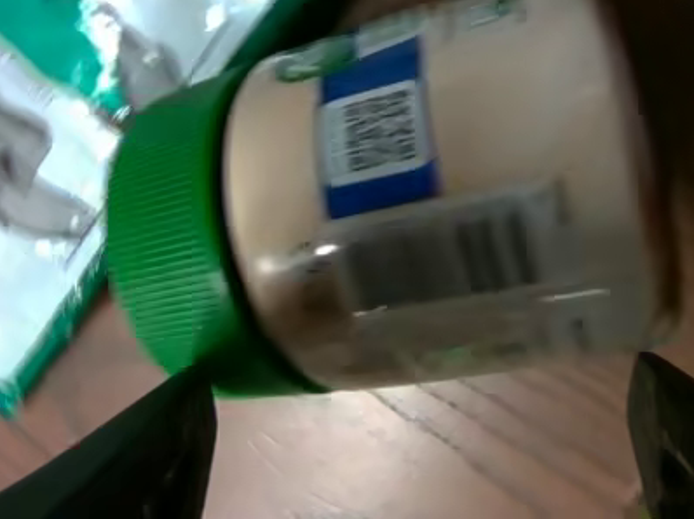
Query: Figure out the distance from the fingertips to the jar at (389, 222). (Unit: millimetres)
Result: 37mm
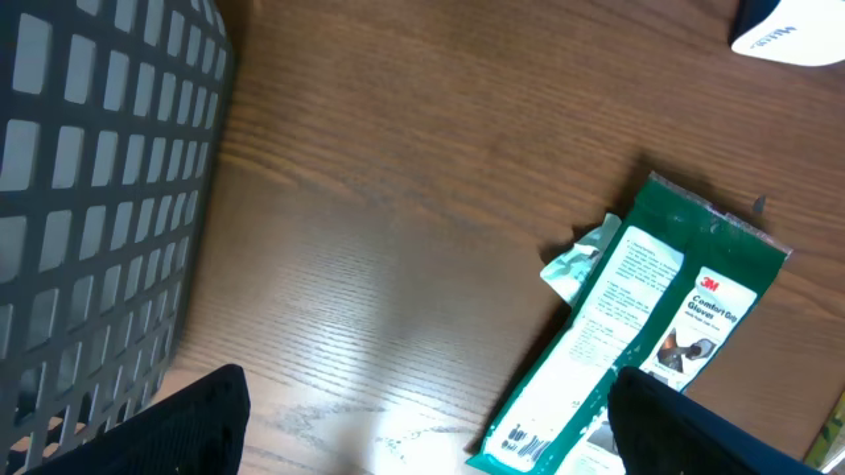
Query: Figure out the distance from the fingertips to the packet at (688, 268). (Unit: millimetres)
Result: 322mm
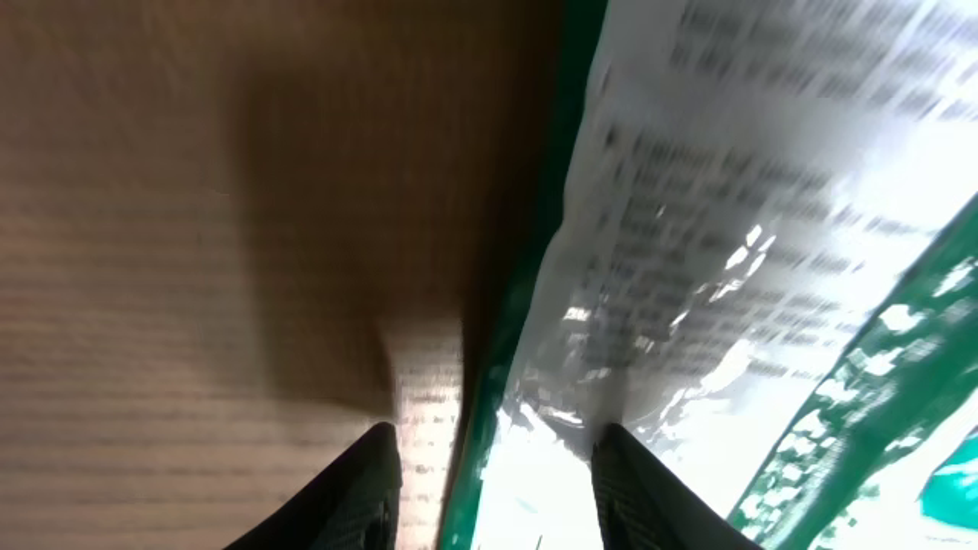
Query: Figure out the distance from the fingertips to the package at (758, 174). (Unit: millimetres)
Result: 73mm
